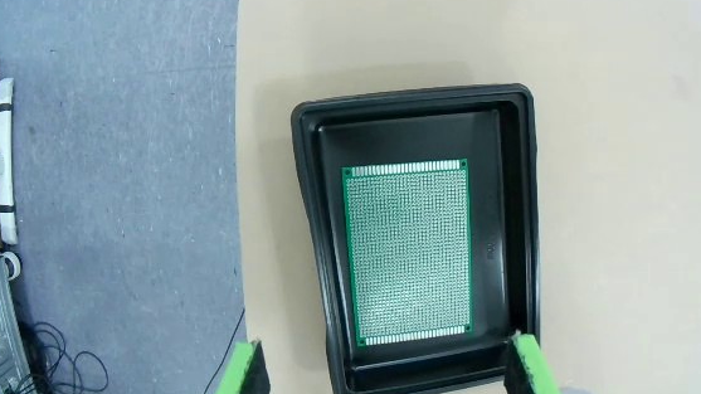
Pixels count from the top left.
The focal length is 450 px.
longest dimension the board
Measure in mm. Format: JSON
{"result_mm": 118}
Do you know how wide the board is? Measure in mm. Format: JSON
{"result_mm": 78}
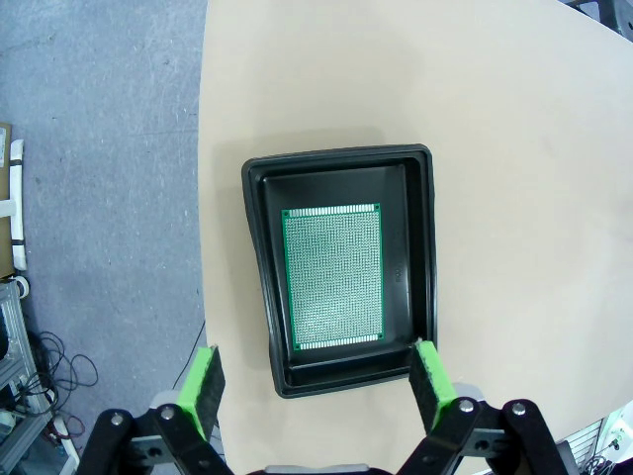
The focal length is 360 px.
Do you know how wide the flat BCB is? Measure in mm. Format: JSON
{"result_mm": 78}
